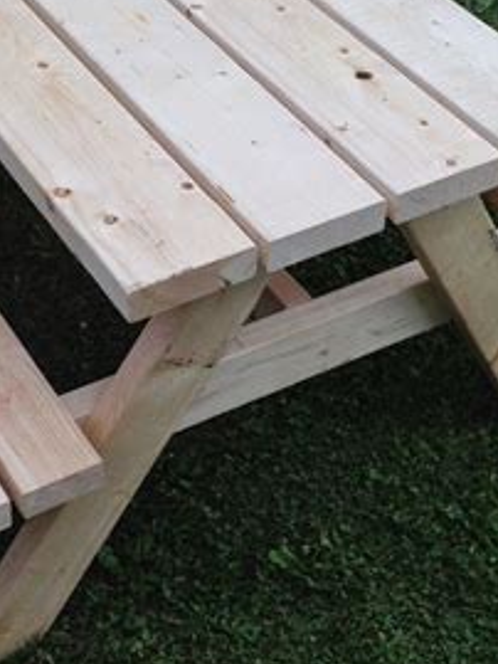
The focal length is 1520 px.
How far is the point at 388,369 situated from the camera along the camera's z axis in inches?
110

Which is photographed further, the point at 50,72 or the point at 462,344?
the point at 462,344

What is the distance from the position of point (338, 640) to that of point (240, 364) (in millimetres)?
436

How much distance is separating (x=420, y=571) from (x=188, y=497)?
39 cm

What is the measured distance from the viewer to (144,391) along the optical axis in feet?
6.84

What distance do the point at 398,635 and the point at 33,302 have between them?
3.18 feet

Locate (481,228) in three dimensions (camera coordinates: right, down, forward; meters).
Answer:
(0.35, -0.16, 2.29)

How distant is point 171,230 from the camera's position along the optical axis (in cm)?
189

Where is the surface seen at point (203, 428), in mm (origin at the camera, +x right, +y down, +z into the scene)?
(-80, 165, 2676)

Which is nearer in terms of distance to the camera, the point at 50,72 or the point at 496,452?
the point at 50,72

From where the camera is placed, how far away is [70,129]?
2053 millimetres

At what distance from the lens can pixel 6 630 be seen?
7.34ft

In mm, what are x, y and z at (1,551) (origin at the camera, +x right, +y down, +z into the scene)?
(-390, 344, 2425)

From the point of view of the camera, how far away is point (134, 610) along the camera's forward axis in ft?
7.74

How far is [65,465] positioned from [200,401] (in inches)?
14.6

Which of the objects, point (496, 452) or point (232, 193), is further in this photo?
point (496, 452)

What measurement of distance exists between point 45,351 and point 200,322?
83 centimetres

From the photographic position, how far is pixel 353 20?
2309mm

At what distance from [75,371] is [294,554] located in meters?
0.57

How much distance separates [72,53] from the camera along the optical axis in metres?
2.22

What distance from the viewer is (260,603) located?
7.85 feet
